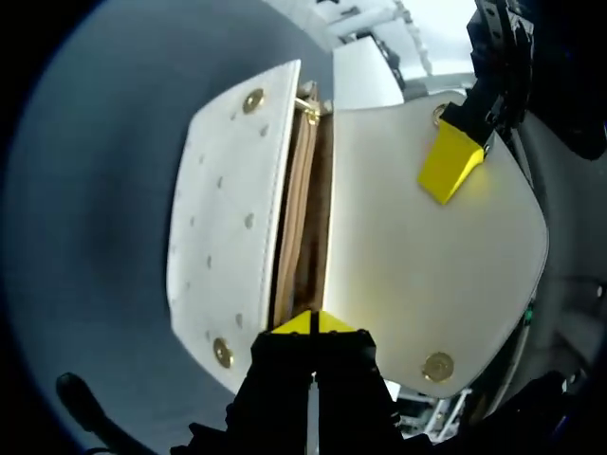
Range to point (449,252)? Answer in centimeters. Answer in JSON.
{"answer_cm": 9.7}
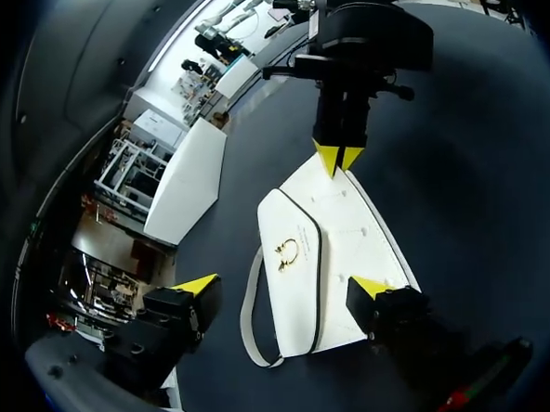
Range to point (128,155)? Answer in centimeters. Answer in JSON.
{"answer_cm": 322.6}
